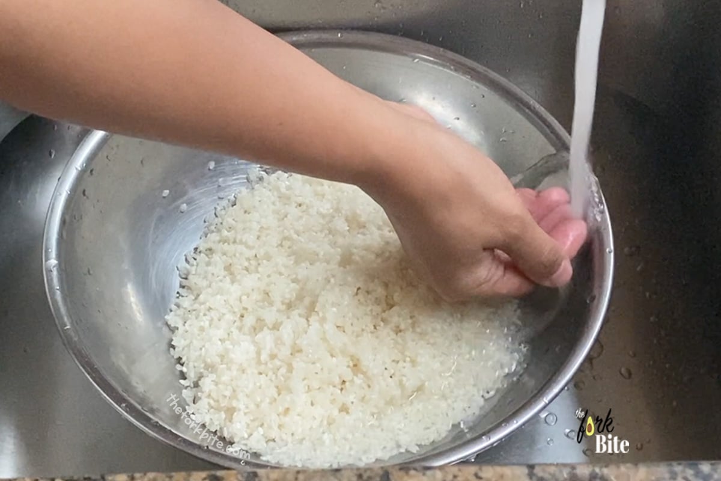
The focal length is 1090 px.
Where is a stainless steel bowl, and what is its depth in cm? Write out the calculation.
Location: (155, 234)
Opposite edges: (47, 273), (605, 217)
Span in the image = √((605 − 47)² + (273 − 217)²) = 561 px
Physical span ≈ 33.0 cm
Depth = focal length × physical span ÷ span in the image = 1090 × 33.0 ÷ 561 = 64.1 cm
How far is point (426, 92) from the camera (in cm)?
71.2
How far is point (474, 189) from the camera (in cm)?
53.4
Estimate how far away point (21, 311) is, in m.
0.67
